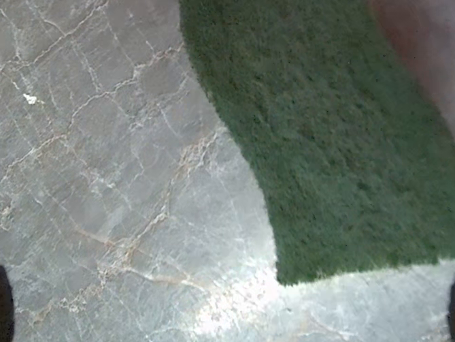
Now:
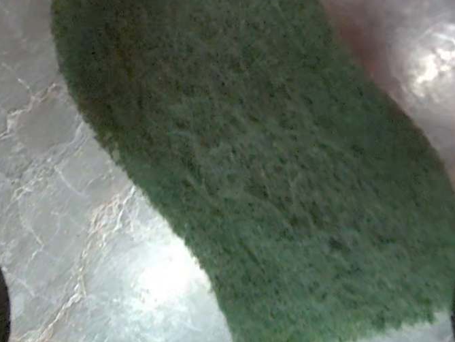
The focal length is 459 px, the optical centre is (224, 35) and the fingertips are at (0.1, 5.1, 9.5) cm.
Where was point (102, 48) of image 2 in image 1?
[210, 17]
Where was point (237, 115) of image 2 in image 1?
[298, 75]
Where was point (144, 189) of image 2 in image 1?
[226, 122]
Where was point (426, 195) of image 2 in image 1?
[435, 155]
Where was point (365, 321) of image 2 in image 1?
[381, 256]
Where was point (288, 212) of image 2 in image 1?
[328, 154]
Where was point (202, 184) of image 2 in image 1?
[267, 123]
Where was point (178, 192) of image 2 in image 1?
[250, 126]
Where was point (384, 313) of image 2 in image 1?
[398, 252]
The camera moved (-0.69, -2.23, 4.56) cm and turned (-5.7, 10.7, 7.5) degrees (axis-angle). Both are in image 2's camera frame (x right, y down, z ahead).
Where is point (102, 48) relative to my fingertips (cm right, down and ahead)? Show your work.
Match in image 1: (210, 17)
Lens distortion: small
Without the rotation = (210, 17) rotated by (5.7, -10.7, -7.5) degrees = (117, -22)
Parallax in y = -22 - 48 = -70 px
Pixels from centre = -22 - 35 = -57 px
Depth = (focal length * move down - pixels from centre * move ahead) / parallax = (459 * (-2.23) - (-57) * 4.56) / (-70) = (-1023.57 - (-259.92)) / (-70) = -763.65 / (-70) = 10.9 cm
Right of the camera = (x - centre x) * depth / focal length = (102 - 224) * 10.9 / 459 = -2.9 cm
Down from the camera = (y - centre y) * depth / focal length = (48 - 35) * 10.9 / 459 = 0.3 cm
Offset = (right, down, depth) - fingertips = (-2.9, 0.3, 10.9) - (0.1, 5.1, 9.5) = (-3.0, -4.8, 1.4) cm
Is that point where the fingertips would close? no
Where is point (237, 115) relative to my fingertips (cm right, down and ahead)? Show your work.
Match in image 1: (298, 75)
Lens distortion: small
Without the rotation = (298, 75) rotated by (5.7, -10.7, -7.5) degrees = (213, 25)
Parallax in y = 25 - 115 = -90 px
Pixels from centre = 25 - 35 = -10 px
Depth = (focal length * move down - pixels from centre * move ahead) / parallax = (459 * (-2.23) - (-10) * 4.56) / (-90) = (-1023.57 - (-45.6)) / (-90) = -977.97 / (-90) = 10.9 cm
Right of the camera ≈ 0.3 cm
Down from the camera ≈ 1.7 cm
Offset = (right, down, depth) - fingertips = (0.3, 1.7, 10.9) - (0.1, 5.1, 9.5) = (0.2, -3.4, 1.4) cm
Is that point where the fingertips would close? no
